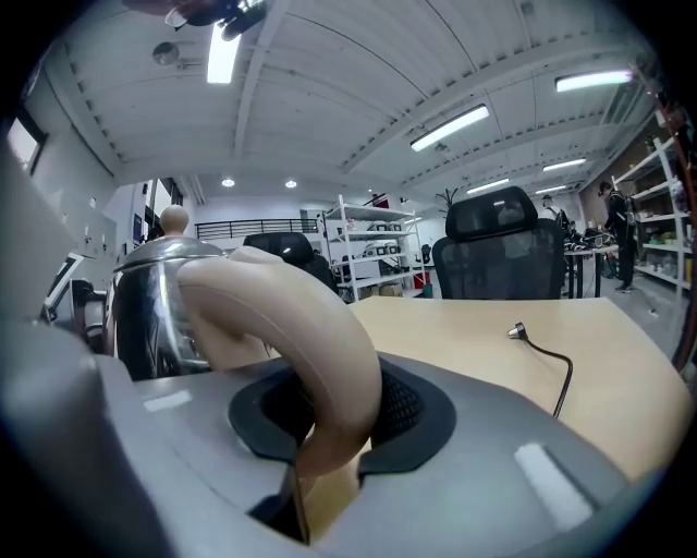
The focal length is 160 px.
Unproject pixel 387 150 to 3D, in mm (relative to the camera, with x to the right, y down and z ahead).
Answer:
(590, -1870, 2110)

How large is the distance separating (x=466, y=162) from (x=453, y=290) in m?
3.194

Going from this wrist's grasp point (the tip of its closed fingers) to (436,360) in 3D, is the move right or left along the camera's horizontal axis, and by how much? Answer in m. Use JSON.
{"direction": "right", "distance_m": 0.150}

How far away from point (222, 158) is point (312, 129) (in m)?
1.127

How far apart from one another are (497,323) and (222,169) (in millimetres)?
2649

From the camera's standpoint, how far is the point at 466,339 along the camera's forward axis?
0.847ft

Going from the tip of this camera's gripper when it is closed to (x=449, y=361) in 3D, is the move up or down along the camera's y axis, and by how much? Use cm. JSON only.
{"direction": "down", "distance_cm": 8.2}

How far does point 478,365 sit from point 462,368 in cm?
2.5

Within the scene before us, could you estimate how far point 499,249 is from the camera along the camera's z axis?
1.308 feet

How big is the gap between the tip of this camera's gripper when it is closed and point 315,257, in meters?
0.634

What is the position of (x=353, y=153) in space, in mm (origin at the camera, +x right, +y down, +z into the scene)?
(80, -1782, 2092)

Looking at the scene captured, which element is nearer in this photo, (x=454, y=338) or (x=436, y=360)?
(x=436, y=360)

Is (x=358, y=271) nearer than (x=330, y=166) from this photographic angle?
No

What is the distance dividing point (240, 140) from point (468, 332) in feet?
7.250

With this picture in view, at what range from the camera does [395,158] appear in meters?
2.325

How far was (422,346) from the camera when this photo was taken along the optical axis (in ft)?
0.932

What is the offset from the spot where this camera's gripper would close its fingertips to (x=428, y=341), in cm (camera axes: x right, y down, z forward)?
(16.6, 7.8, 18.8)

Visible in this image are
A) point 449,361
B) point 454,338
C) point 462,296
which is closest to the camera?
point 449,361

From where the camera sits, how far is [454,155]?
86.55 inches

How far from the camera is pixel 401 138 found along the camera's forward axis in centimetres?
184.8

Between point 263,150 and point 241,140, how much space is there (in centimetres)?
47.5

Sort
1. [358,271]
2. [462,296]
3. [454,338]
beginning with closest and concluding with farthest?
[454,338] < [462,296] < [358,271]

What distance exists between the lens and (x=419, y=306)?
0.509 metres

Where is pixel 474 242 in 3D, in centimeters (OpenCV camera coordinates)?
(41.0, -10.6, 45.5)

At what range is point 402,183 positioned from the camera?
326.8cm

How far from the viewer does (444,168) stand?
8.314 ft

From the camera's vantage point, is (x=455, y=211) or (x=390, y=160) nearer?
(x=455, y=211)
